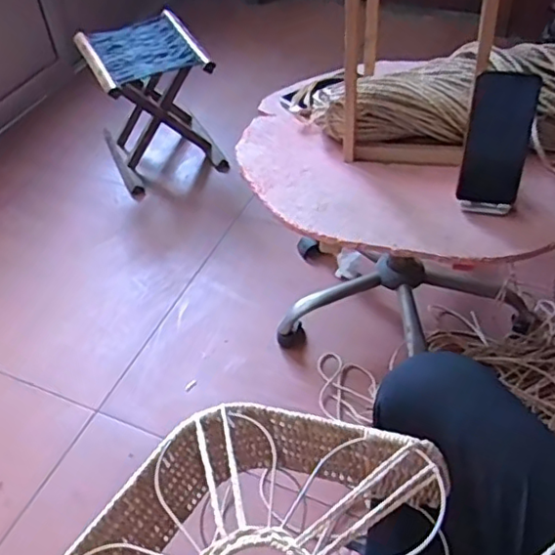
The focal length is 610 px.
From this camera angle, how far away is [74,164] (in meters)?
1.579

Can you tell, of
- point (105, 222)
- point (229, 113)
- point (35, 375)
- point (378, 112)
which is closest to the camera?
point (378, 112)

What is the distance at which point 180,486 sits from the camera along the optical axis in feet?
2.006

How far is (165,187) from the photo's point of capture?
1549 millimetres

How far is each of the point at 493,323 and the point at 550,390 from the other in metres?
0.156

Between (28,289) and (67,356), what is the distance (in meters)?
0.223

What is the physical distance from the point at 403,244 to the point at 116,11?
1687 millimetres

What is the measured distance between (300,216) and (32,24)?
129.7 cm

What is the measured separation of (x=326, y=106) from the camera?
91.2cm

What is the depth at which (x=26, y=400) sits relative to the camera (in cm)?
112.3

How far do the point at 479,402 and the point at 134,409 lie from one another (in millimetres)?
723

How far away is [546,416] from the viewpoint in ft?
3.358

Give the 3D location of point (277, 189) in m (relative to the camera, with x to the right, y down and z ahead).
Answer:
(-0.001, -0.128, 0.895)

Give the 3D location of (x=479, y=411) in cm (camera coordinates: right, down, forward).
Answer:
(17.7, 11.9, 54.0)

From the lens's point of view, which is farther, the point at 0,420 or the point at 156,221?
the point at 156,221

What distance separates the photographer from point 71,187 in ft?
4.999

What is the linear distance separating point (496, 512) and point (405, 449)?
0.085 m

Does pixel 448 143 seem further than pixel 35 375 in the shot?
No

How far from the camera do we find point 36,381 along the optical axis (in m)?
1.154

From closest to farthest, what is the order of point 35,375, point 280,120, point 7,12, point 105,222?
point 280,120
point 35,375
point 105,222
point 7,12

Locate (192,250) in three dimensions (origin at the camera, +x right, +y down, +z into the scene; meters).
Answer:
(-0.194, -0.060, 1.381)

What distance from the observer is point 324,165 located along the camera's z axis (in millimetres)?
920

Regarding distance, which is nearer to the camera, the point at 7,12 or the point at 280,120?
the point at 280,120
